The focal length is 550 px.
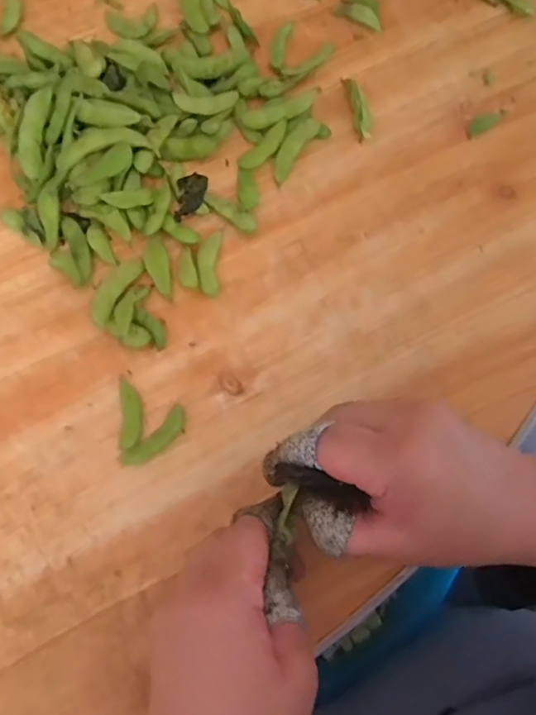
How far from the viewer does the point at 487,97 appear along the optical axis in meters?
0.41

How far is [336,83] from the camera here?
0.42 m

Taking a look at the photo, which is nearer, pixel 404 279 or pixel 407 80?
pixel 404 279

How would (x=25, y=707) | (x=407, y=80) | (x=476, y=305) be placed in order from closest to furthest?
1. (x=25, y=707)
2. (x=476, y=305)
3. (x=407, y=80)

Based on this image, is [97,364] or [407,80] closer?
[97,364]

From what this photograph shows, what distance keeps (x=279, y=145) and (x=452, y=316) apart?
0.17 metres

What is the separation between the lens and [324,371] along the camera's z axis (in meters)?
0.35

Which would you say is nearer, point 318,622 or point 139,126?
point 318,622

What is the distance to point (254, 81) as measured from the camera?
398mm

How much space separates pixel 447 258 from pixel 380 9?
216 mm

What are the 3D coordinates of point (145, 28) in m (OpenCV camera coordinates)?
(-0.091, -0.247, 0.418)

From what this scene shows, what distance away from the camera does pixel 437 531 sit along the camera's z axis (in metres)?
0.24

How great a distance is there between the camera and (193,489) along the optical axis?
33.3 centimetres

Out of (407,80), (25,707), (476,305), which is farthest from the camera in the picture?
(407,80)

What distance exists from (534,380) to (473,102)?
0.21m

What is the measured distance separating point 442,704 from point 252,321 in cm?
26.3

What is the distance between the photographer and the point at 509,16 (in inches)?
17.20

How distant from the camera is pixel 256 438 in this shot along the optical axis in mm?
342

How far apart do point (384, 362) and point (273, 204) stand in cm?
13.3

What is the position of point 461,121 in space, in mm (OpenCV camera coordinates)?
(143, -174, 409)

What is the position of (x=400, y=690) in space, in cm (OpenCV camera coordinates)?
(8.8, 22.1, 36.5)

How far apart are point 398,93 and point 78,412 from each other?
1.065 feet

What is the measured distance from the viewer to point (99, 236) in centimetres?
37.1
